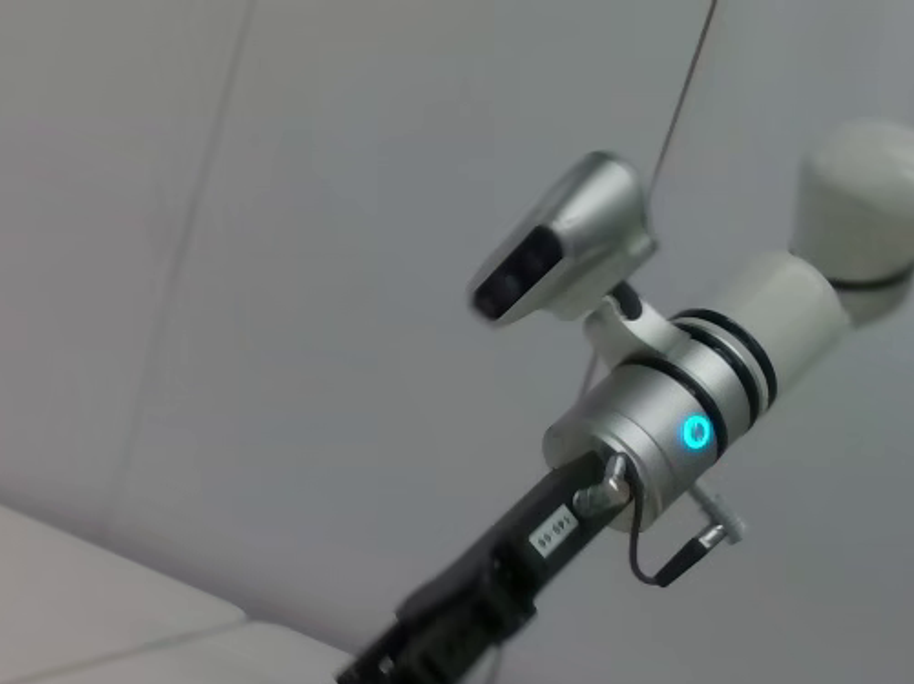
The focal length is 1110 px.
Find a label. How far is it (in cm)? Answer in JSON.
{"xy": [557, 528], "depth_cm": 46.4}
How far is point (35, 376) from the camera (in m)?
1.011
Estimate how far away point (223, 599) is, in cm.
95.2
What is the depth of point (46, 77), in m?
0.999
